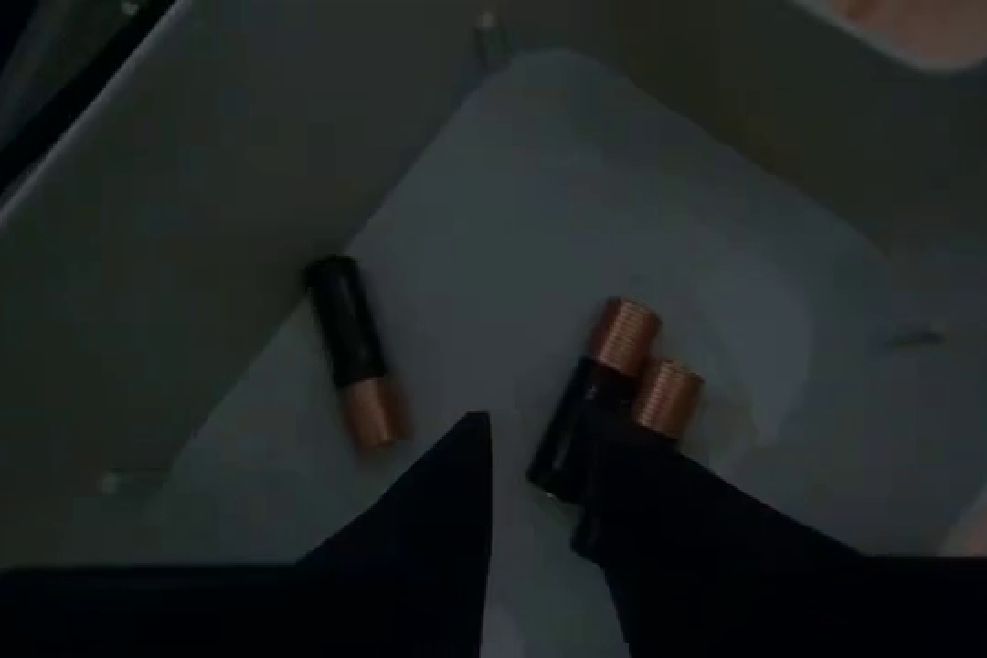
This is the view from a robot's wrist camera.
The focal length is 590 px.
Operator: Is the copper-topped battery @ x=671, y=384 found on the right side of the jaws from the camera's view? Write 1 for yes and 0 for no.
Robot: 1
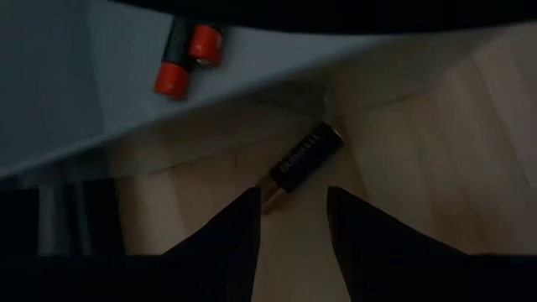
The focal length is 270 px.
Operator: Is the red-ended battery @ x=178, y=63 found on the right side of the jaws from the camera's view? Write 1 for yes and 0 for no.
Robot: 0
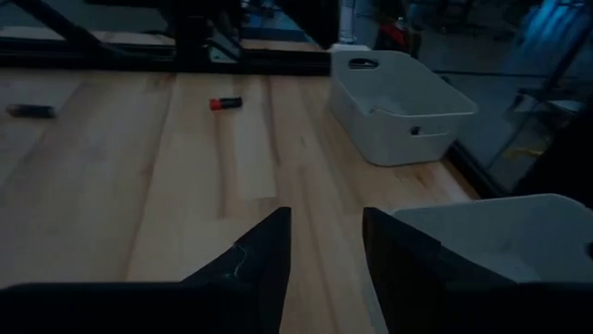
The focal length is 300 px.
Operator: Is the bin @ x=417, y=98 found on the right side of the jaws from the camera's view? Write 1 for yes and 0 for no.
Robot: 1
